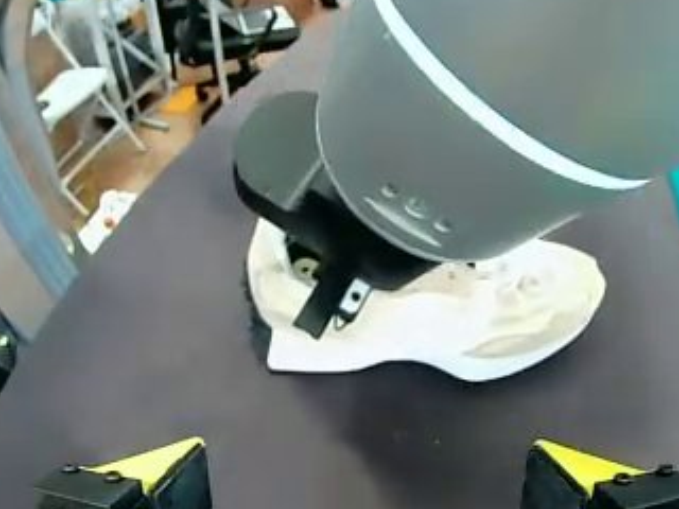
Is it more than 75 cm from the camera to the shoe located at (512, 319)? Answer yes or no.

no

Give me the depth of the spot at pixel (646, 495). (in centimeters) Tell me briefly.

The camera is separated from the spot at pixel (646, 495) by 6.0 cm.

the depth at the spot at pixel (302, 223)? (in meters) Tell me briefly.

The distance from the camera to the spot at pixel (302, 223) is 0.209 m.

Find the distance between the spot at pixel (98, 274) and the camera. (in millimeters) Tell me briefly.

Along the camera's viewing axis, the spot at pixel (98, 274) is 408 mm out.

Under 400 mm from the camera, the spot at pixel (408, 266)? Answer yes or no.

yes

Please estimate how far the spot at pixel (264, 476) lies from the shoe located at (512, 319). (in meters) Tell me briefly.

Straight-line distance, the spot at pixel (264, 476) to the shoe located at (512, 319): 0.210 m.

